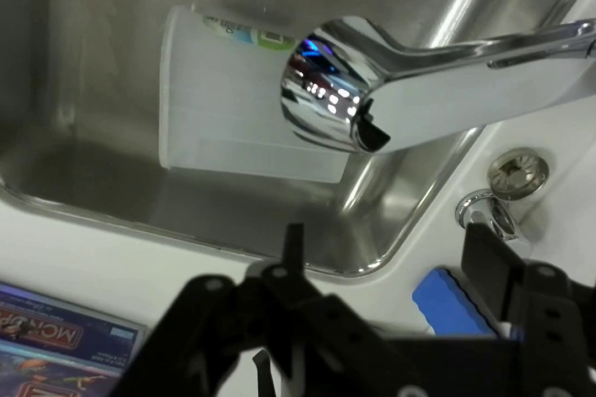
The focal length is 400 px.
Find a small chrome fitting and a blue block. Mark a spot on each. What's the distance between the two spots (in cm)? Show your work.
Small chrome fitting: at (489, 215), depth: about 40.3 cm
Blue block: at (447, 304), depth: about 46.0 cm
Gap in the image plane: about 10.6 cm
Depth gap = 46.0 - 40.3 = 5.7 cm
Total distance = sqrt(gap in the image plane^2 + depth gap^2) = sqrt(10.6^2 + 5.7^2) = 12.0 cm
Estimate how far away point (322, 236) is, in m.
0.550
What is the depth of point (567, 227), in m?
0.400
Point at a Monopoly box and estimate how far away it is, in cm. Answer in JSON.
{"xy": [35, 326], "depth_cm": 44.0}
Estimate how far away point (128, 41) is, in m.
0.440
